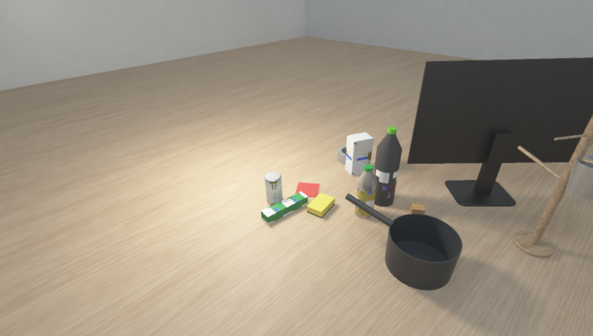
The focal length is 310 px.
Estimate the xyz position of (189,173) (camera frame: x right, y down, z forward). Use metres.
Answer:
(-0.504, 0.025, 1.438)

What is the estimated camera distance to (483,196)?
3.963 ft

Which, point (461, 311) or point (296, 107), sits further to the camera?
point (296, 107)

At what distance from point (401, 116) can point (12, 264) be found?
195.4 cm

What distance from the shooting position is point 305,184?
132.4 centimetres

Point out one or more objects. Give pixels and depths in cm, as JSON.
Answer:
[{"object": "cube", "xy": [417, 208], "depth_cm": 110.6}, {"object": "box", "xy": [358, 152], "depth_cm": 132.0}, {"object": "tile", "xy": [308, 189], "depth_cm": 129.2}, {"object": "sponge", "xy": [320, 205], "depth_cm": 115.3}]

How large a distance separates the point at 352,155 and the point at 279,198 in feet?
1.230

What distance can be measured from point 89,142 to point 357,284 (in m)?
1.686

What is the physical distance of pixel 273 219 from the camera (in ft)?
3.689

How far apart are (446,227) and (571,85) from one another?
0.636m

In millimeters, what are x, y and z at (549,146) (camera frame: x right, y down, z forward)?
(925, -78, 1118)

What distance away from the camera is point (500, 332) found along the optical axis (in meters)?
0.759

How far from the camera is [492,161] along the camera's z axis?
1.127 metres

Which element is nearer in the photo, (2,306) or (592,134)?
(592,134)

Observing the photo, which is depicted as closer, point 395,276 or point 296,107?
point 395,276

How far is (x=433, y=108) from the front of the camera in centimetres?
105.5

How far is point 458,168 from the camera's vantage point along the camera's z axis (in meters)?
1.406

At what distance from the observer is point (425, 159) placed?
3.809ft
